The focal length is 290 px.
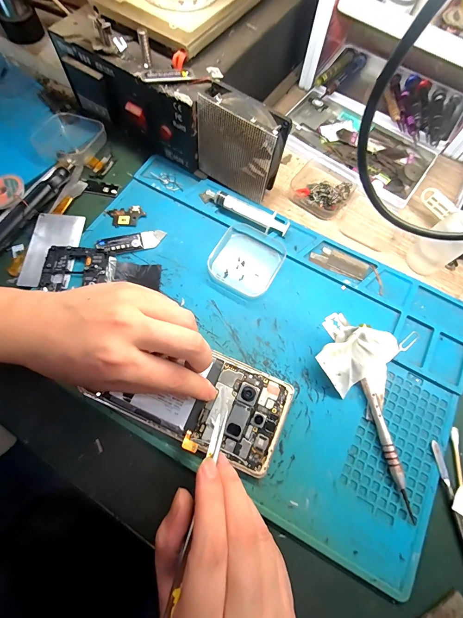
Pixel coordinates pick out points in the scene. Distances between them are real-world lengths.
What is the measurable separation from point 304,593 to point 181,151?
0.387 m

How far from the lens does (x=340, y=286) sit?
0.289 m

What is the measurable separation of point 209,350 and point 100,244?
16.3 cm

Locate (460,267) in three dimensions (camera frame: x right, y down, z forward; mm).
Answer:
(242, -44, 310)

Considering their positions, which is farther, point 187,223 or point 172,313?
point 187,223

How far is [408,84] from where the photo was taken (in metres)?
0.391

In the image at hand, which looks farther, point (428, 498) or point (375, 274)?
point (375, 274)

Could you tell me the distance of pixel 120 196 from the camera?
31.3cm

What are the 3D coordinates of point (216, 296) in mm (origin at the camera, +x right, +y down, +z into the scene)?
(-14, -12, 278)

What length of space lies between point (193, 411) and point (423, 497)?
7.44 inches

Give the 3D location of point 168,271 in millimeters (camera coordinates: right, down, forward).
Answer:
(-61, -36, 284)

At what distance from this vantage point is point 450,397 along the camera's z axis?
255 millimetres

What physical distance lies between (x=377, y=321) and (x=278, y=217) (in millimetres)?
141

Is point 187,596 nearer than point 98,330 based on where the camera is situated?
Yes

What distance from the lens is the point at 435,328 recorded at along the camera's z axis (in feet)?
0.900

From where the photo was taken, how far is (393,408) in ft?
0.823

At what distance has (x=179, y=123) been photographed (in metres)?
0.273

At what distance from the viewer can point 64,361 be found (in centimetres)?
19.1

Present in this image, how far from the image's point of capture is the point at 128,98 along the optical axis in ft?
0.927

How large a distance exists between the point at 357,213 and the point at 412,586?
324 mm

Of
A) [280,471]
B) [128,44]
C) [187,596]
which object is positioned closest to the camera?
[187,596]

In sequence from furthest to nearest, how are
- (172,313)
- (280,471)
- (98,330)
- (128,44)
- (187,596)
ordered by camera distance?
(128,44), (280,471), (172,313), (98,330), (187,596)

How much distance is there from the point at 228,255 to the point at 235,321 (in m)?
0.067
